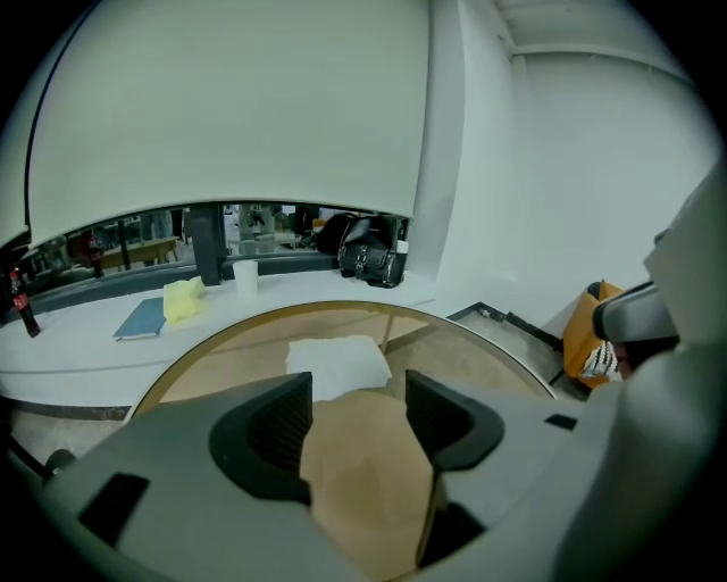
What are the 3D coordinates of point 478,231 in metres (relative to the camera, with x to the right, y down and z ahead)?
(0.696, -0.359, 0.889)

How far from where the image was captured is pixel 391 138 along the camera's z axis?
59.4 cm

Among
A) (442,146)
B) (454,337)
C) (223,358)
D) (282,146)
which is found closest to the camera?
(223,358)

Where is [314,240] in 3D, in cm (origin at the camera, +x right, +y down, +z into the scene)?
(-28.3, -29.5, 95.9)

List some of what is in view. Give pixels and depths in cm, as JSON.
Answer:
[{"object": "tissue", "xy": [337, 364], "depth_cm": 21.5}]

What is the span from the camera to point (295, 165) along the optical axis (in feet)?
1.549

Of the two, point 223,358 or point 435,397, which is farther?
point 223,358

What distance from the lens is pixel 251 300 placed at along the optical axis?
479 mm

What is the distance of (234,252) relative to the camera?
704 mm

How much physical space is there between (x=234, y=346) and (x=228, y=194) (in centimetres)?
45.5

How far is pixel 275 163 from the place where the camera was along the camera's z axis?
437mm

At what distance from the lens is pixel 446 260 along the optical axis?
2.657 feet

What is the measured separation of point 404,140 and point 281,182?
0.592 m

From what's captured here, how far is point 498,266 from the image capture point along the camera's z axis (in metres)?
1.312

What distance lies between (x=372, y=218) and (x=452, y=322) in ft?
1.857

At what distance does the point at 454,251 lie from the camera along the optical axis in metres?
0.821

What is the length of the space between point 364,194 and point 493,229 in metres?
0.979

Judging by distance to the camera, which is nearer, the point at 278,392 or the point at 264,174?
the point at 278,392
